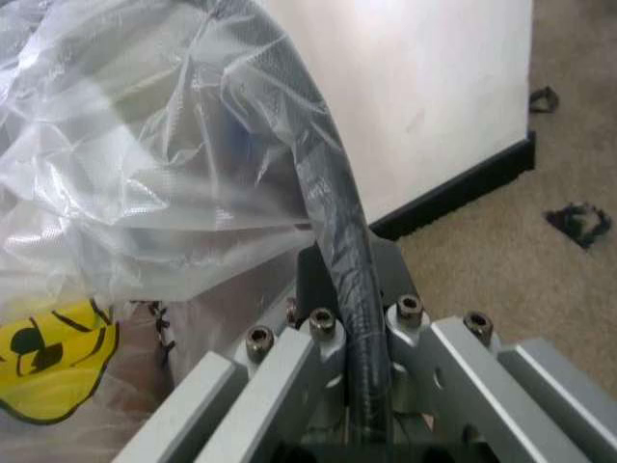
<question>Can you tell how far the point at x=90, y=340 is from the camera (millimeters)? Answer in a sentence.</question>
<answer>The depth is 161 mm.</answer>
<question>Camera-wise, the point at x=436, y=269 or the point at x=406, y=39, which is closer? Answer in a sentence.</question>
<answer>The nearer one is the point at x=406, y=39.</answer>
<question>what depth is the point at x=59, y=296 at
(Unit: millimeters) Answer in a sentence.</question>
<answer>The camera is 145 mm from the point at x=59, y=296.</answer>
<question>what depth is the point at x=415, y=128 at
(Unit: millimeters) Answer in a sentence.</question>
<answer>The depth is 468 mm.</answer>
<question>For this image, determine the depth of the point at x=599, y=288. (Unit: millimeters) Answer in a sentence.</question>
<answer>I'd estimate 393 mm.</answer>
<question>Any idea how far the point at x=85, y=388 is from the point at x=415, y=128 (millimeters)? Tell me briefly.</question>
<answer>451 mm or so.</answer>
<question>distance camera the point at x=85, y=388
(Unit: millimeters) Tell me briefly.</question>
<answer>About 160 mm from the camera.</answer>
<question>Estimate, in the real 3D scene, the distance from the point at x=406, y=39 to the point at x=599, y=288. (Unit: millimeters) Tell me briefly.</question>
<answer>Close to 342 mm.</answer>
